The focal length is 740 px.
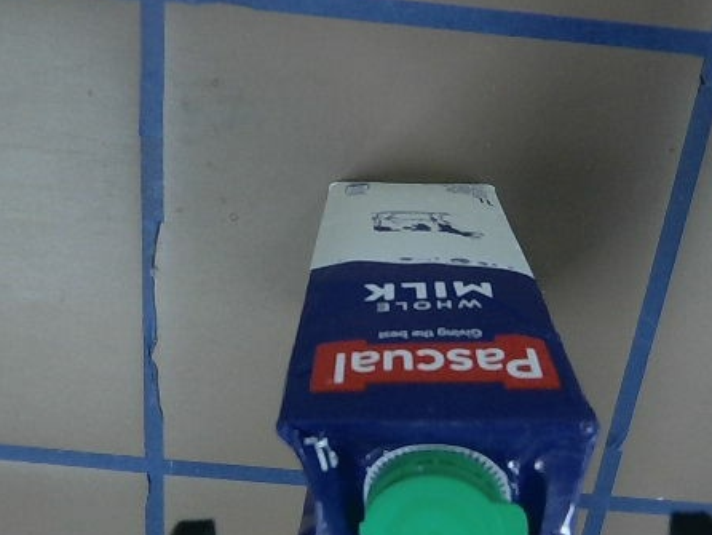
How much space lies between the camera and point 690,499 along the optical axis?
0.391 m

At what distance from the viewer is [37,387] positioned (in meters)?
0.382

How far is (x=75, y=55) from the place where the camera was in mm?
317

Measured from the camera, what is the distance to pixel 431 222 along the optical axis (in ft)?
0.869

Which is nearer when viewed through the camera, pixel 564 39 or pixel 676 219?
pixel 564 39

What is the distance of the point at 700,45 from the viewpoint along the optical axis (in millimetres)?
301

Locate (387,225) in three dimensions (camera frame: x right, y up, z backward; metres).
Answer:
(0.011, 0.015, -0.262)

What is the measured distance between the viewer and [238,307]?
0.360 metres

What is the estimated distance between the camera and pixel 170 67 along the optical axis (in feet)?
1.039

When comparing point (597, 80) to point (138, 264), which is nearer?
point (597, 80)

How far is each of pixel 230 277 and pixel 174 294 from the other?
2.9 cm

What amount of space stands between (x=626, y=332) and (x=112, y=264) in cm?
24.9

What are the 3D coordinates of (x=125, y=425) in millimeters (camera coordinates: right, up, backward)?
(-119, -82, -389)

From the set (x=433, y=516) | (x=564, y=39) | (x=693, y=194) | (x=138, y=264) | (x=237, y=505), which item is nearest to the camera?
(x=433, y=516)

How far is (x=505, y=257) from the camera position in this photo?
9.30 inches

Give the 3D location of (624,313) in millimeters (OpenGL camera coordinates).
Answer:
(130, -22, -350)

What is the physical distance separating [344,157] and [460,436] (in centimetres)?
19.0

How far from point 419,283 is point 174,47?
0.551 feet

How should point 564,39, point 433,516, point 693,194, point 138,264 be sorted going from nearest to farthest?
point 433,516 < point 564,39 < point 693,194 < point 138,264

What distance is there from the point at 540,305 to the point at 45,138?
0.779 ft

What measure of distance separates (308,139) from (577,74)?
0.389ft

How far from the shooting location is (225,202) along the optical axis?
1.112 ft

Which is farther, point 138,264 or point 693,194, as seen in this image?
point 138,264
